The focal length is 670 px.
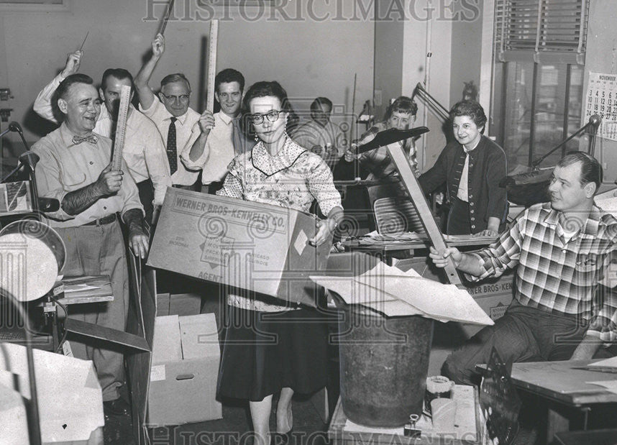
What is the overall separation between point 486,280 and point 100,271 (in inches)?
85.6

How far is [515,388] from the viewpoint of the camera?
9.39 ft

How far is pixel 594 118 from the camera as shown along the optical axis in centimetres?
421

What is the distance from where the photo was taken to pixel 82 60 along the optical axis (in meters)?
5.85

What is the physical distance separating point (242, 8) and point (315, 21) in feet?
2.44

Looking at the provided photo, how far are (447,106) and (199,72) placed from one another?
2261 mm

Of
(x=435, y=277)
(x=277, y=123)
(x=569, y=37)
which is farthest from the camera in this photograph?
(x=569, y=37)

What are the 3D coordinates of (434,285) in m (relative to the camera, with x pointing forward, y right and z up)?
(2.65, 0.50, -0.25)

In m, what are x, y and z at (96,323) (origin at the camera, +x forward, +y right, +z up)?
(3.74, -1.19, -0.56)

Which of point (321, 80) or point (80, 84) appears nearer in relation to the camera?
point (80, 84)

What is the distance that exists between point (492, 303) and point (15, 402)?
261 cm

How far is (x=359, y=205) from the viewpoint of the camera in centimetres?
524

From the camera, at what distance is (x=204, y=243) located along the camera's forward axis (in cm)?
298

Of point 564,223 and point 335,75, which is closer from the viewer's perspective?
point 564,223

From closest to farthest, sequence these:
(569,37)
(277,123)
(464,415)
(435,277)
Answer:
(464,415), (277,123), (435,277), (569,37)

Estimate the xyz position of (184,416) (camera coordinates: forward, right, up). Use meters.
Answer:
(3.50, -0.65, -1.02)

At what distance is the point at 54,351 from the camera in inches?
121

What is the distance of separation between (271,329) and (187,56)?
12.3 feet

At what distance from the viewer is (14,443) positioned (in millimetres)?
2569

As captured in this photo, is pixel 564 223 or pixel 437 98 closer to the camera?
pixel 564 223

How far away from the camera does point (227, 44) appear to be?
20.9ft

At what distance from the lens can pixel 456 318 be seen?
94.0 inches

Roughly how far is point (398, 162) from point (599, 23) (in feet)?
7.14
